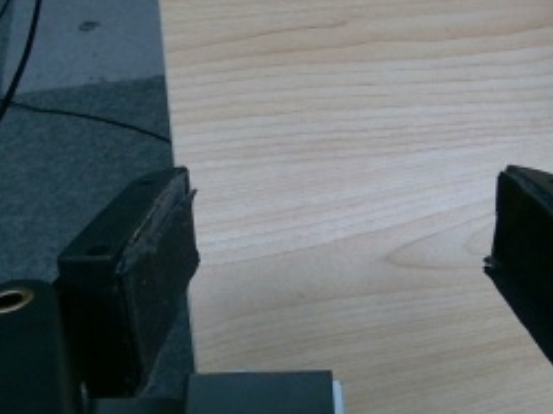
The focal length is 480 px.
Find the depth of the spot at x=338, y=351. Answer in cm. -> Its depth is about 15.4 centimeters.
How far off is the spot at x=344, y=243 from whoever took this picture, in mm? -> Approximately 174 millimeters.
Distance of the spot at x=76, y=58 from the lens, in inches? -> Somewhere near 43.7 inches.
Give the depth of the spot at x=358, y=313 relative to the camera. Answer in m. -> The depth is 0.161 meters.
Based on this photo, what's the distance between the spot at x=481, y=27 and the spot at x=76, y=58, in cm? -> Roughly 105.9 centimeters.
